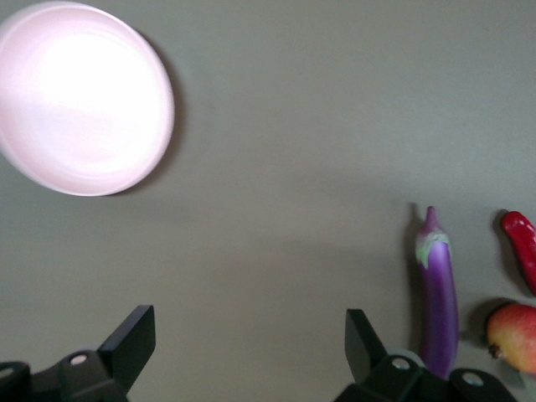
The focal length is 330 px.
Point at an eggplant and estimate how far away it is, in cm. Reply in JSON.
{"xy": [436, 294], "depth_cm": 38.3}
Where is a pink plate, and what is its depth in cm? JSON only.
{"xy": [83, 97], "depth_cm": 35.8}
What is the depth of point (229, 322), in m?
0.424
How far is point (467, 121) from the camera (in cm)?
37.5
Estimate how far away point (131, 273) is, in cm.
40.9
